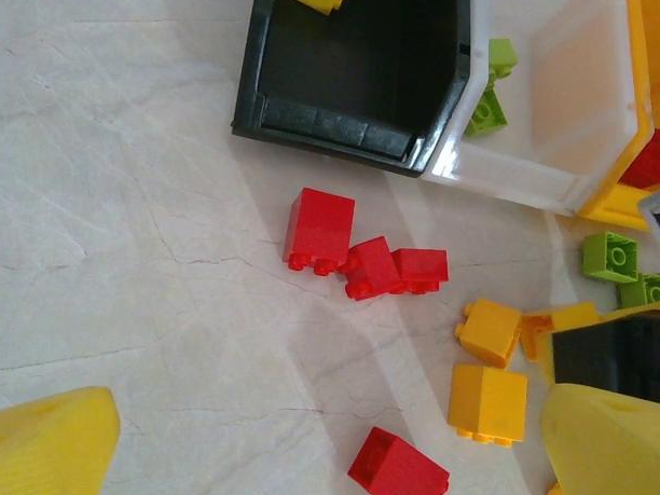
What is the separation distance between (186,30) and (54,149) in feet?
0.371

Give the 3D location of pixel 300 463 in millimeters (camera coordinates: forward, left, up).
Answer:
(237, 17, -122)

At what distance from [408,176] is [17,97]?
9.17 inches

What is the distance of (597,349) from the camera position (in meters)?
0.218

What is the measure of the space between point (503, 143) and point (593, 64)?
0.077m

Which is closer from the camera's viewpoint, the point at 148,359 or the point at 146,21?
the point at 148,359

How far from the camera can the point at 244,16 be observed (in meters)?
0.289

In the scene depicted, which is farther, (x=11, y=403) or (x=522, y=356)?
(x=522, y=356)

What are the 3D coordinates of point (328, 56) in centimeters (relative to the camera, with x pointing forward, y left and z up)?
(29.9, 0.1, 13.5)

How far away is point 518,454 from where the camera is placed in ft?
0.915

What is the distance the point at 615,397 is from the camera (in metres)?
0.082

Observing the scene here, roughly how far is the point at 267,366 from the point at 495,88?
27.7 cm

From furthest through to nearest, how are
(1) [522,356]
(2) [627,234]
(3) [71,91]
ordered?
(2) [627,234], (1) [522,356], (3) [71,91]

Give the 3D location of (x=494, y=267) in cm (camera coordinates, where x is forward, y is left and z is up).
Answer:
(30.5, -11.8, -1.5)

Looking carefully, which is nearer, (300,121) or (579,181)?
(300,121)

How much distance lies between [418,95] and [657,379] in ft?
0.655

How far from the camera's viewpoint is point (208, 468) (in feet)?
0.731

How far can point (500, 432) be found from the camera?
0.244 metres

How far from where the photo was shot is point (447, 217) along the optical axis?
303mm

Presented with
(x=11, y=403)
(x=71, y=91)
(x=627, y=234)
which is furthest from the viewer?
(x=627, y=234)

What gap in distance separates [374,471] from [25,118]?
27.4 cm

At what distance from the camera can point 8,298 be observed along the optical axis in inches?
8.37

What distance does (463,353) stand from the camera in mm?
283
